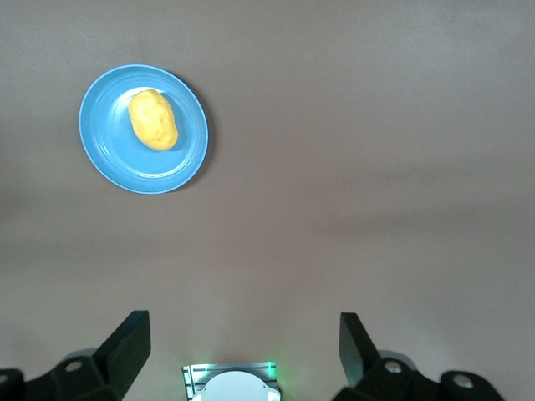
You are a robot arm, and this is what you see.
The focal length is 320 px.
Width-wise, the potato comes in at 6 centimeters.
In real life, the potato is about 9 centimeters long.
